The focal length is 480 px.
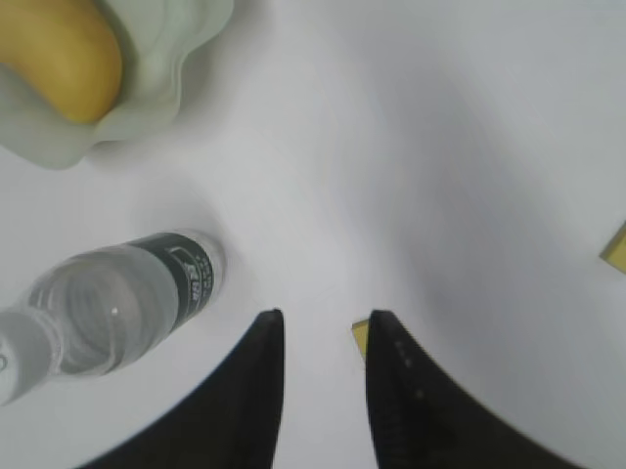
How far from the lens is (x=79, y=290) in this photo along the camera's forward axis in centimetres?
20.3

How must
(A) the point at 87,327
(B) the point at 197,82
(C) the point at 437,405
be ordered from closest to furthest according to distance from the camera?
(C) the point at 437,405 < (A) the point at 87,327 < (B) the point at 197,82

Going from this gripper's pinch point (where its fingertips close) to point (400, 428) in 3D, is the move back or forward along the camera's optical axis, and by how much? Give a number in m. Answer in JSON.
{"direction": "back", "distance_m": 0.039}

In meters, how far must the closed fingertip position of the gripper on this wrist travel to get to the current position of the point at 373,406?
0.019

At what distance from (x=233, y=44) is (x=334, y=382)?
9.32 inches

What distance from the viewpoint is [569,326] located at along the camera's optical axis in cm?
30.6

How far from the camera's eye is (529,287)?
0.306 metres

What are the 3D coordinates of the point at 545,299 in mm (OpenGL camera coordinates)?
(146, -52, -306)

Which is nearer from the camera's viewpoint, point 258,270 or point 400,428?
point 400,428

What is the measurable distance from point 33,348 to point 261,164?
18.2 centimetres

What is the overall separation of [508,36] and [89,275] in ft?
0.873

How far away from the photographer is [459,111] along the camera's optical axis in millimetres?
301

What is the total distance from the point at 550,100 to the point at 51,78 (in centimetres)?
29.6

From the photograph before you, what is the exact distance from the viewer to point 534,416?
0.314 m

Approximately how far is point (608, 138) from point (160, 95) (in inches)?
11.03

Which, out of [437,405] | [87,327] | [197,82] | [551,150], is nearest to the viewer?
[437,405]

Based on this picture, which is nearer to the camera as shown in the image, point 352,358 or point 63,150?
point 63,150

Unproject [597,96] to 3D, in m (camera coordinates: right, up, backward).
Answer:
(0.169, 0.073, -0.289)

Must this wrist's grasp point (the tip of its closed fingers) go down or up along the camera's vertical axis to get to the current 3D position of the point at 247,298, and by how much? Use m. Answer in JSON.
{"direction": "down", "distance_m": 0.024}

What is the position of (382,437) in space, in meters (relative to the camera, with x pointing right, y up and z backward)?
(0.014, -0.044, -0.098)

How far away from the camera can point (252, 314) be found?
33.4cm

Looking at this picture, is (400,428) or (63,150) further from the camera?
(63,150)

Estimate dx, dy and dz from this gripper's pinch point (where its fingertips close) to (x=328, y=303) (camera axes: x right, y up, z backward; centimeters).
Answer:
(0.8, -2.6, -20.5)

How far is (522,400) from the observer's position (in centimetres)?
31.4

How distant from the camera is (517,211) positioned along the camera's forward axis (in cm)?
30.3

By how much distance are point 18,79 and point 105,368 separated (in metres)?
0.208

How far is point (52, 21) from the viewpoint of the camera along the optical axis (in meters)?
0.276
